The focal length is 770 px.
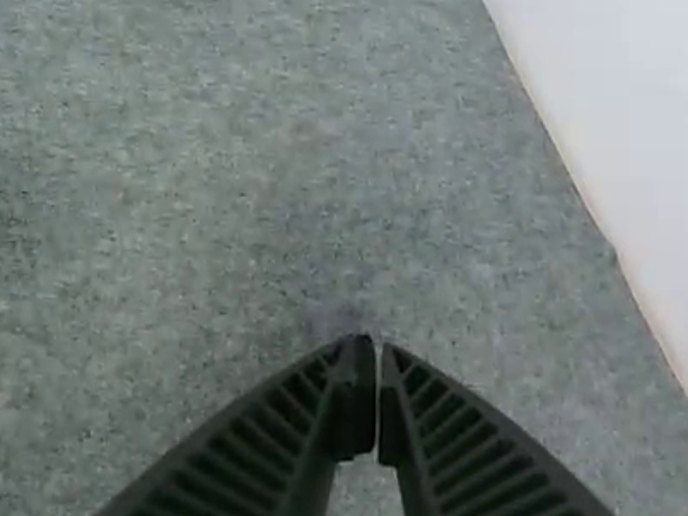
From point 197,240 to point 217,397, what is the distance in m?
0.09

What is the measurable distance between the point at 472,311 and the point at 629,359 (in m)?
0.12

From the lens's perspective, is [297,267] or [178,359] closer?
[178,359]

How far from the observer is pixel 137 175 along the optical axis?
44.9 centimetres

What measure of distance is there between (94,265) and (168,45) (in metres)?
0.16

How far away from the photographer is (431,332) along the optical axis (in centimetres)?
46.6

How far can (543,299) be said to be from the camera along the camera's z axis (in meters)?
0.51

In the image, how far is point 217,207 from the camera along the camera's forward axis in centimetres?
45.7

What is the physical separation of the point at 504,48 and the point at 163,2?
267 mm

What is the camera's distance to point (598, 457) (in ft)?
1.53

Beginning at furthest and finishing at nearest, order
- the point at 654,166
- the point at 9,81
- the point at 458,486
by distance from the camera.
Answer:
the point at 654,166 → the point at 9,81 → the point at 458,486

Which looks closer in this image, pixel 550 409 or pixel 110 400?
pixel 110 400

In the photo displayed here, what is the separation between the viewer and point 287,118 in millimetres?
505

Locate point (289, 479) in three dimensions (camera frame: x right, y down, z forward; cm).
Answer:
(-0.7, 2.9, 10.2)

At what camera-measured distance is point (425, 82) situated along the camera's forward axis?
1.852 ft

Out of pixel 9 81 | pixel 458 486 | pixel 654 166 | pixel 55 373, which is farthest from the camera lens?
pixel 654 166

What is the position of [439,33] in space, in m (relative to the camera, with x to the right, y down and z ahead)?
(0.075, -0.177, 0.596)

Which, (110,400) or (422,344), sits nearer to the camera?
(110,400)

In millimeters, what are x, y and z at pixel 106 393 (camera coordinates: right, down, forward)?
(-113, 65, 388)

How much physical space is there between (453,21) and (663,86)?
0.19m

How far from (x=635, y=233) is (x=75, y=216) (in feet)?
1.20

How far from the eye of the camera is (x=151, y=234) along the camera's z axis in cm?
43.5

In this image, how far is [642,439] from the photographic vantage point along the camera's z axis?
0.48 m
